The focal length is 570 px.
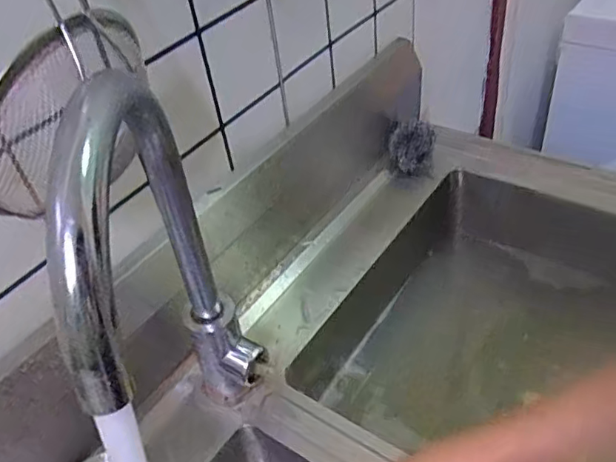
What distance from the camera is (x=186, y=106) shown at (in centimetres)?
52.8

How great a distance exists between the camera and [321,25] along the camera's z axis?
667mm

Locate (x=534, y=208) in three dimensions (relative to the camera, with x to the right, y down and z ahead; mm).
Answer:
(305, -30, 768)

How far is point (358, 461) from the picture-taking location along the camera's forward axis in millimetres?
494

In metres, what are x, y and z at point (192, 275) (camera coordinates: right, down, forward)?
(-0.089, 0.034, 0.438)

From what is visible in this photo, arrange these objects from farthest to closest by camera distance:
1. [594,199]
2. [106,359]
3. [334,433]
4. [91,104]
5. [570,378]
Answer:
[594,199], [570,378], [334,433], [91,104], [106,359]

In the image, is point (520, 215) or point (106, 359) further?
point (520, 215)

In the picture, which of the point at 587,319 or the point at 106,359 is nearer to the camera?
the point at 106,359

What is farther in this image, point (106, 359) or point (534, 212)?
point (534, 212)

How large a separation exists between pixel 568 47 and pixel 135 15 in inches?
46.23

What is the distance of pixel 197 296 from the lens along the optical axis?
0.456 m

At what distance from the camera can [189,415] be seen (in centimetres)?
54.3

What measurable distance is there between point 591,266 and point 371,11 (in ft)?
1.498

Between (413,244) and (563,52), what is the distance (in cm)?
75.3

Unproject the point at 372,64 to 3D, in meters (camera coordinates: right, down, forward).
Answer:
(0.089, -0.227, 0.780)

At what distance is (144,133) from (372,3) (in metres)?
0.499

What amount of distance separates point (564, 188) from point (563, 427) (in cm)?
48.2

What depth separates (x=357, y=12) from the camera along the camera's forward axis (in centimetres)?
72.5

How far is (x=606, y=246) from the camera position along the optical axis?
750 millimetres

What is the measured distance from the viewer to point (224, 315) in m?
0.491

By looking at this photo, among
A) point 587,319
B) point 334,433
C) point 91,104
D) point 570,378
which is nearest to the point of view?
point 91,104

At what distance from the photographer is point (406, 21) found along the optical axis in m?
0.800

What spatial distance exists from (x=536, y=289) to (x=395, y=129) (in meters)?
0.302
